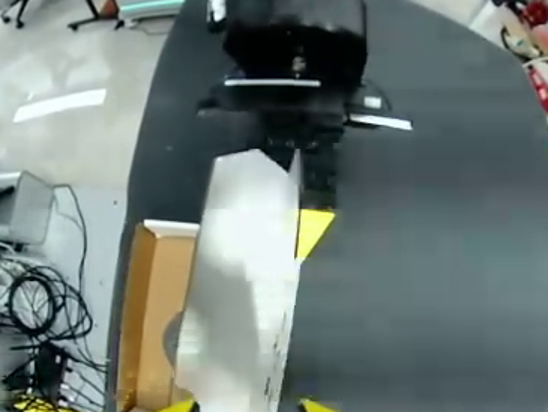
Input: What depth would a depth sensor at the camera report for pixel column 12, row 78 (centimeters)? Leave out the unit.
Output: 130.3
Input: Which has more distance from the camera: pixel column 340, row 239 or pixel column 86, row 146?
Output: pixel column 86, row 146
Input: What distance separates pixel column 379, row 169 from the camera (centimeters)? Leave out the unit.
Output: 36.1
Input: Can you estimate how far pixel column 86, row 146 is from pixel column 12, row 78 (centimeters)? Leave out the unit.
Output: 94.8
